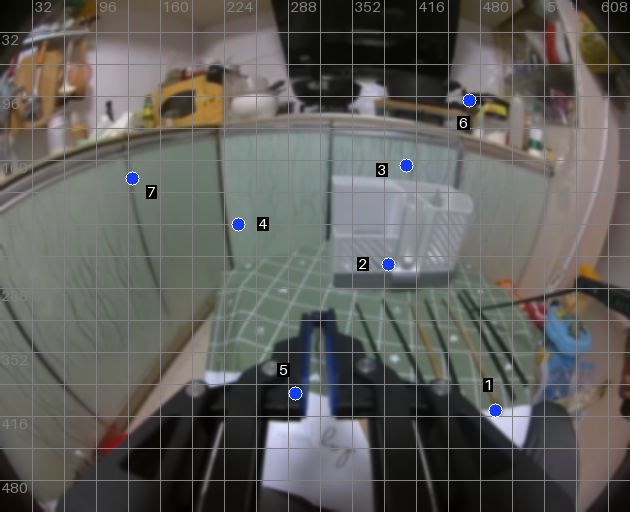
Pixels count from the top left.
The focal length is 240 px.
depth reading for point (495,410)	8 inches.
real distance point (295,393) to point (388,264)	14 inches.
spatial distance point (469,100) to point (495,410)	50 inches.
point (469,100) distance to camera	32 inches.
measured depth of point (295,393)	3 inches.
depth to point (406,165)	29 inches.
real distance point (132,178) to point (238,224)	21 inches.
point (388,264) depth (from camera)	16 inches.
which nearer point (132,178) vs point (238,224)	Point (132,178).
